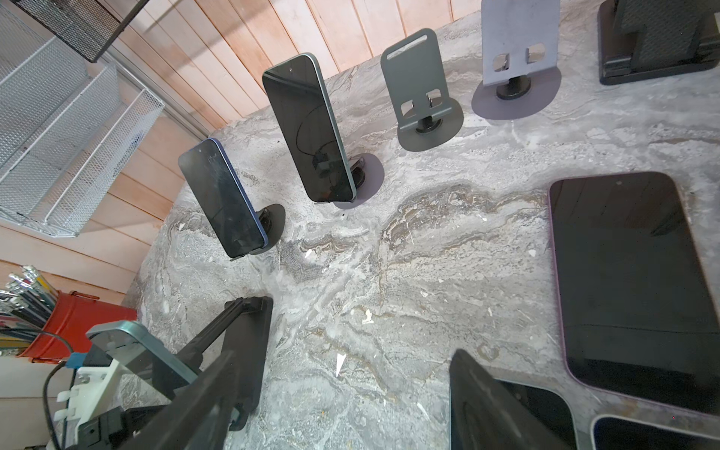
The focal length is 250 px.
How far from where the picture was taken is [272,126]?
56.6cm

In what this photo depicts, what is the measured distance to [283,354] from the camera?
0.29 m

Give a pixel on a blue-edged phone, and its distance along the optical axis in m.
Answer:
[222, 198], 0.336 m

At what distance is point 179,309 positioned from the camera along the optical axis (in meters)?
0.43

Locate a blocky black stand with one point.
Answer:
[659,35]

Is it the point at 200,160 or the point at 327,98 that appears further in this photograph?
the point at 200,160

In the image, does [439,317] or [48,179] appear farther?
[48,179]

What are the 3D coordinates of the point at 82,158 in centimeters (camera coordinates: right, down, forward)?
(-57.1, -12.8, 54.5)

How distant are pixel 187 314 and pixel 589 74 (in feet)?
1.97

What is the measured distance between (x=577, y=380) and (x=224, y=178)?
14.97 inches

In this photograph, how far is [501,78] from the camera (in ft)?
0.82

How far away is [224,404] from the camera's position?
85mm

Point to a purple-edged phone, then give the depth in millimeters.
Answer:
(630,280), 172 millimeters

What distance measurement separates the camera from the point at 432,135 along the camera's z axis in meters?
0.32

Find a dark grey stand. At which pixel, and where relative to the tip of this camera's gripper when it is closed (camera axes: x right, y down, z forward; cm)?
[421, 90], offset (8.2, -18.5, 18.0)

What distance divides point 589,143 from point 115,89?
0.83 m

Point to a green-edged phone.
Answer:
[308,128]

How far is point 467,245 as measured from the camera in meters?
0.24

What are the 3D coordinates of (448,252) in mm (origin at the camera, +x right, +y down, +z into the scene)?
(101, 28, 246)

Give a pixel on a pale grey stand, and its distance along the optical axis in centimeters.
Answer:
(514, 47), 24.0 centimeters

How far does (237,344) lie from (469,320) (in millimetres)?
274

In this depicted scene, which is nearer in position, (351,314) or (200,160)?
(351,314)

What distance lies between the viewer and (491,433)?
72 millimetres
